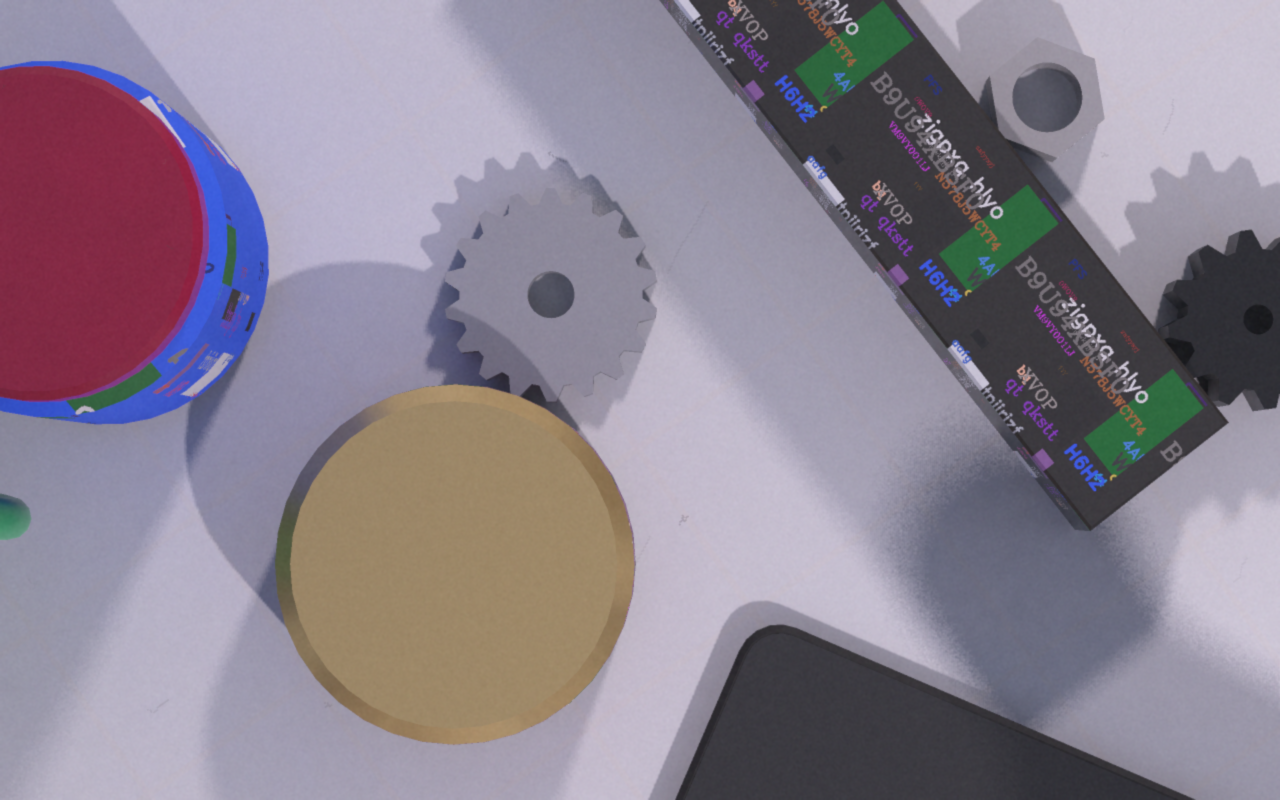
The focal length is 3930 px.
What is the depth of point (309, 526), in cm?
92.6
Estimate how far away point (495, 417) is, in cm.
92.6
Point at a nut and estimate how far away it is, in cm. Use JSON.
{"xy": [1058, 62], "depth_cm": 94.8}
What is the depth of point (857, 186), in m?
0.92
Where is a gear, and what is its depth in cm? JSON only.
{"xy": [1222, 323], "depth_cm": 94.1}
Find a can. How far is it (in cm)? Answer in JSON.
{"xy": [455, 564], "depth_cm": 92.5}
